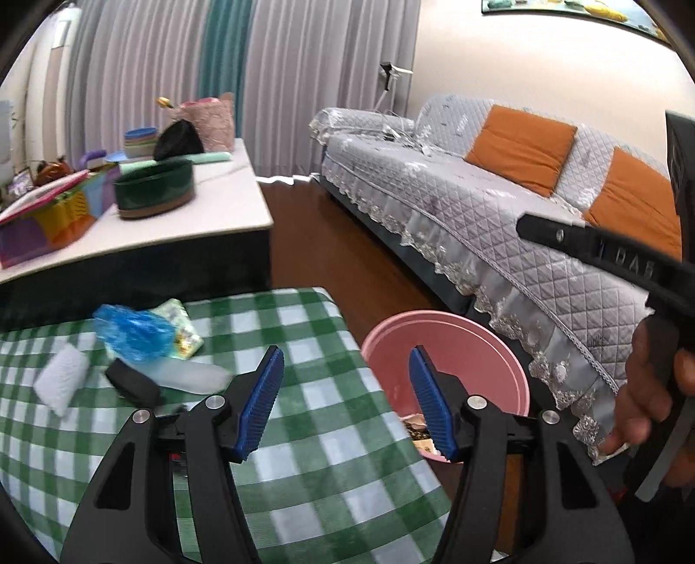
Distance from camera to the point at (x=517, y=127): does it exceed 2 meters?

no

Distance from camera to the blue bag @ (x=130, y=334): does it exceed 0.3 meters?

no

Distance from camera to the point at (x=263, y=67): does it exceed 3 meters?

no

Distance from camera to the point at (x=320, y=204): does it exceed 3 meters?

no

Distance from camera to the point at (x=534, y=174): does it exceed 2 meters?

no

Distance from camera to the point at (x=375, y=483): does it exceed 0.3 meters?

no

